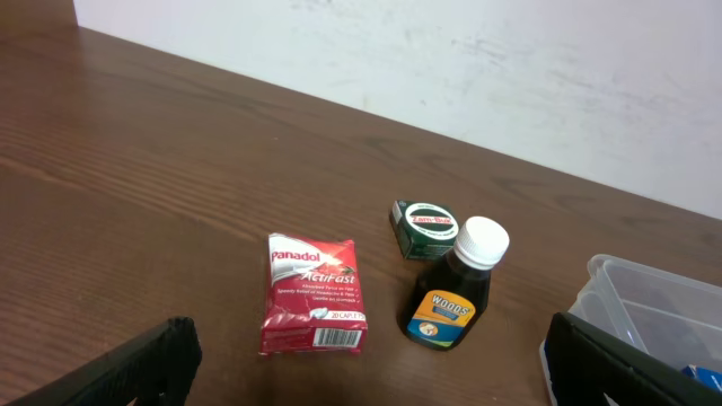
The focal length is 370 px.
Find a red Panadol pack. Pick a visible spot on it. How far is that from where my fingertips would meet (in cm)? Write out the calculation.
Where the fingertips would meet: pixel (359, 333), depth: about 9.5 cm
Red Panadol pack: pixel (314, 321), depth: about 23.8 cm
Ahead = object depth - fingertip depth = 23.8 - 9.5 = 14.3 cm
Right of the fingertips: about -3.1 cm
Down from the fingertips: about 4.3 cm
Straight-line distance = sqrt(ahead^2 + right^2 + down^2) = sqrt(14.3^2 + (-3.1)^2 + 4.3^2) = 15.3 cm
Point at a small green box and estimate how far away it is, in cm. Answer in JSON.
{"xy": [424, 223], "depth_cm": 36.0}
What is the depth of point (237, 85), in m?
0.586
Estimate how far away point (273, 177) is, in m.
0.411
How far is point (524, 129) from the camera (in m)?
0.594
